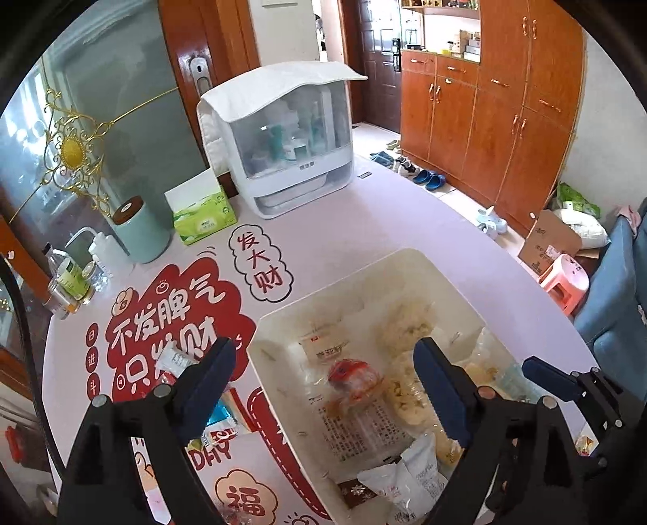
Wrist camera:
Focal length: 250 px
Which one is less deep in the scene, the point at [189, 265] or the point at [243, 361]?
The point at [243, 361].
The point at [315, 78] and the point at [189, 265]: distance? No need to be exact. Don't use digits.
Seventeen inches.
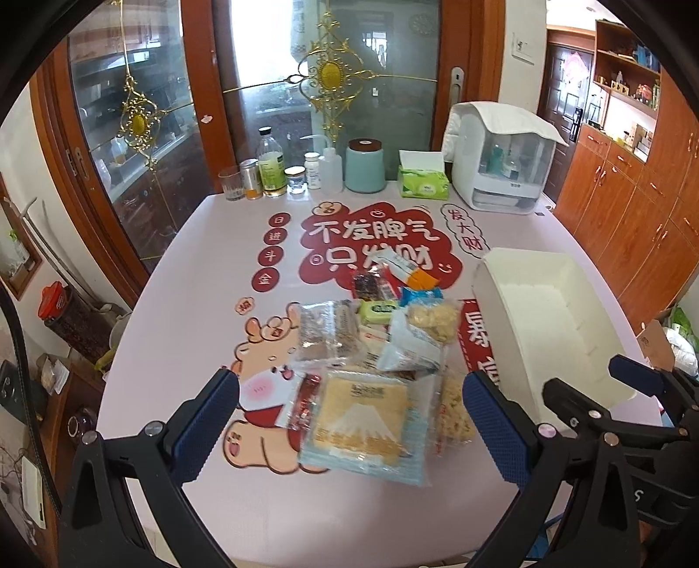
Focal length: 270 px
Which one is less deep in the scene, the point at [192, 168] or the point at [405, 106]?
The point at [405, 106].
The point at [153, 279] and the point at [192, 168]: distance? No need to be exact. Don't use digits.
Eighteen inches.
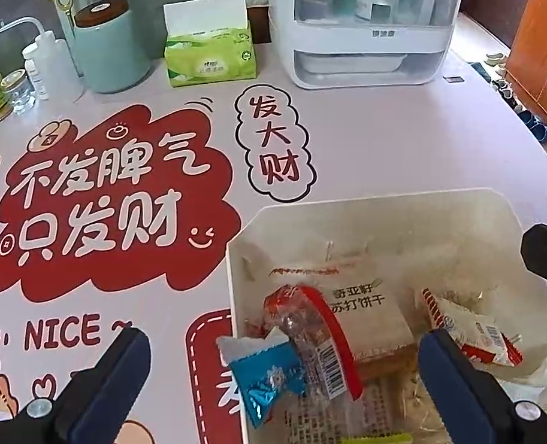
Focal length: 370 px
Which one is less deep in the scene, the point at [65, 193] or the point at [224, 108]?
The point at [65, 193].
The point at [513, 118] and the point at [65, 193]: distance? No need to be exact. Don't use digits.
Twenty-six inches.
